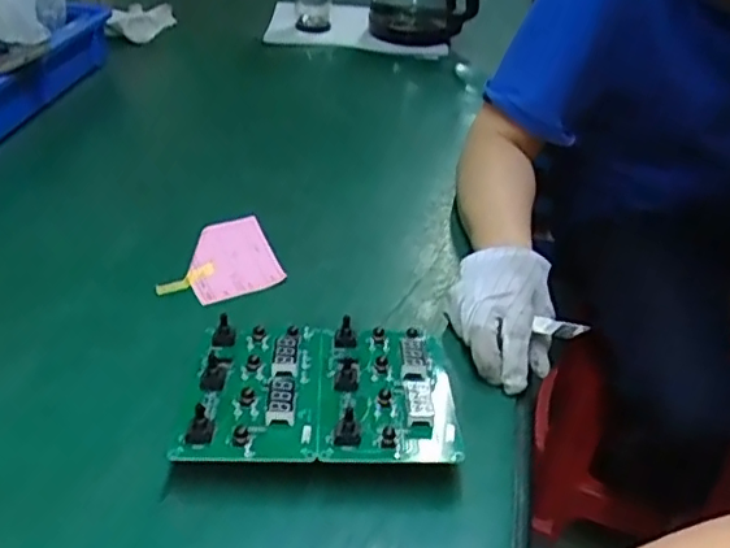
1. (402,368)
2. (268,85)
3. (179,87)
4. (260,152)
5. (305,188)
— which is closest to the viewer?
(402,368)

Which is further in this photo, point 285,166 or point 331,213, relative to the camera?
point 285,166

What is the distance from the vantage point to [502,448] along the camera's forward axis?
0.535 m

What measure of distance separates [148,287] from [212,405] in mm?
200

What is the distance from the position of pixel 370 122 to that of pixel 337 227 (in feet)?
1.261

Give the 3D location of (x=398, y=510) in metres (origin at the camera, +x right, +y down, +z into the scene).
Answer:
(0.022, 0.159, 0.489)

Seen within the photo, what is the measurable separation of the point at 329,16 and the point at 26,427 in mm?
979

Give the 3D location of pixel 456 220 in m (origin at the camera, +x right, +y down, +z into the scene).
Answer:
(0.101, -0.059, 0.805)

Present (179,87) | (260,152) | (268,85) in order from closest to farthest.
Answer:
1. (260,152)
2. (268,85)
3. (179,87)

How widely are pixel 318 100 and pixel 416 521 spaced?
841mm

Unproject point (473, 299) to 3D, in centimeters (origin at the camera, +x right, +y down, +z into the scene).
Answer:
(9.1, 2.1, 61.6)

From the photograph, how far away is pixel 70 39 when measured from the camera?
1.020 m

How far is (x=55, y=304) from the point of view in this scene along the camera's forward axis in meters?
0.700

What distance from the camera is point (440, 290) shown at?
0.702m

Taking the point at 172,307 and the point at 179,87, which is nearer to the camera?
the point at 172,307

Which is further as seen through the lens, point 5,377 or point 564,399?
point 564,399

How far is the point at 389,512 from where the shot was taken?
1.600ft

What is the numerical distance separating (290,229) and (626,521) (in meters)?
0.791

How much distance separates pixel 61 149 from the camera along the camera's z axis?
3.464 ft

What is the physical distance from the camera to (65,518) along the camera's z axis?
489 millimetres

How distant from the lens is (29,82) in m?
0.960

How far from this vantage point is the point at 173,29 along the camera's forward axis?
4.495ft

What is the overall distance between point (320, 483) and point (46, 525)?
0.183 m
